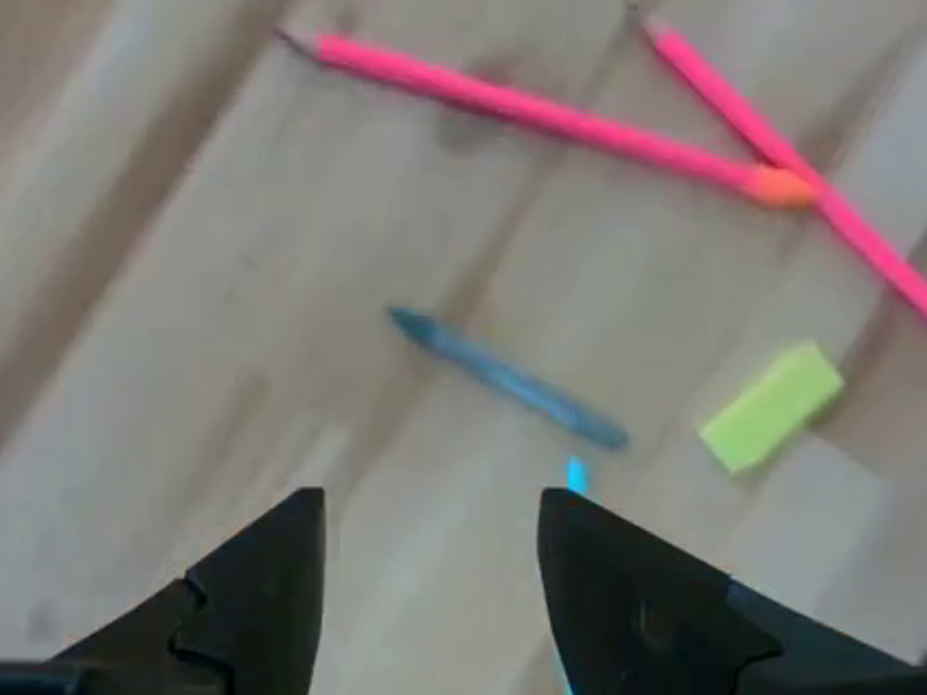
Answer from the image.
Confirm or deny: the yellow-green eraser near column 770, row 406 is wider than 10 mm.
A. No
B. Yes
B
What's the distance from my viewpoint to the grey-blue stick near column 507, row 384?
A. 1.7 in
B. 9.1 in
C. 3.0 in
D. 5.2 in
B
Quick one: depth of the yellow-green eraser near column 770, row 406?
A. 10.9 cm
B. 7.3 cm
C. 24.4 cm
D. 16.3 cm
C
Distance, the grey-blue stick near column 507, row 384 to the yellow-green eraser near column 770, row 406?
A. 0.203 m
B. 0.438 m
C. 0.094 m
C
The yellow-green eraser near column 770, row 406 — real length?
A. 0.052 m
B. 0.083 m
A
